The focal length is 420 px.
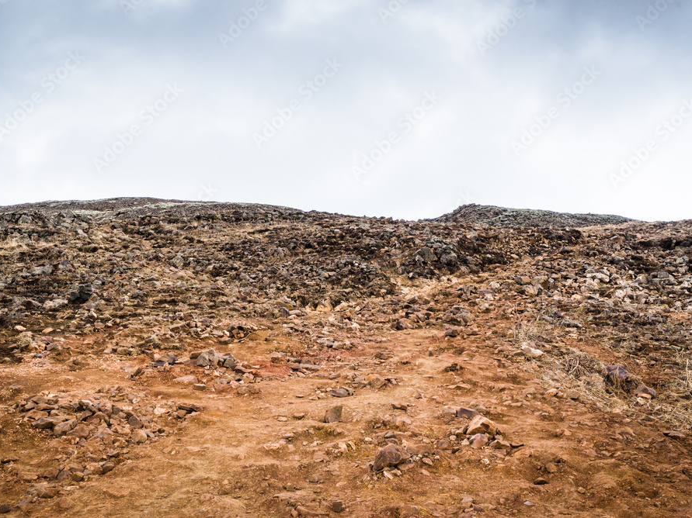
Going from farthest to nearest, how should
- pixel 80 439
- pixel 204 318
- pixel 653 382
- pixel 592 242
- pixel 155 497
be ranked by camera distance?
pixel 592 242, pixel 204 318, pixel 653 382, pixel 80 439, pixel 155 497

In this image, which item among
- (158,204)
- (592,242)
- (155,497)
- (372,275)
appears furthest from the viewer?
(158,204)

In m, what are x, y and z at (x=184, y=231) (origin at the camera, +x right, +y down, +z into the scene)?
(-5.18, -0.88, 13.49)

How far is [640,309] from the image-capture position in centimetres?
763

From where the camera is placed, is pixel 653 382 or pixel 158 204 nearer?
pixel 653 382

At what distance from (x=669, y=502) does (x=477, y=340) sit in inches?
166

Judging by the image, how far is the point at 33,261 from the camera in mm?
9279

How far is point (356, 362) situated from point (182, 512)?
3.70 m

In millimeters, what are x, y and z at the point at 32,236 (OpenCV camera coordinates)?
(-8236, -599, 11018)

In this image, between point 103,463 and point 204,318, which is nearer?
point 103,463

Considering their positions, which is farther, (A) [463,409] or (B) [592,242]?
(B) [592,242]

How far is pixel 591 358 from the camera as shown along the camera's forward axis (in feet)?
18.1

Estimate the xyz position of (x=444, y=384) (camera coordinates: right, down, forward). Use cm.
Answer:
(120, 152, 513)

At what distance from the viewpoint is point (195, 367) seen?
5596 mm

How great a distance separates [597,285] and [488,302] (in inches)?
102

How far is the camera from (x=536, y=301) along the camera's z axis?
27.7 ft

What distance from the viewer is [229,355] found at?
595 centimetres

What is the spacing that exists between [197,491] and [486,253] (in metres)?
10.3

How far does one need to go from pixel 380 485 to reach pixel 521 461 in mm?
1147

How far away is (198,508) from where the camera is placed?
272cm

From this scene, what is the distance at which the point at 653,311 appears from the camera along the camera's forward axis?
743 centimetres

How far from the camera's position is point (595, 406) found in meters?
4.25

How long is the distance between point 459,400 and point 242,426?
2.31m
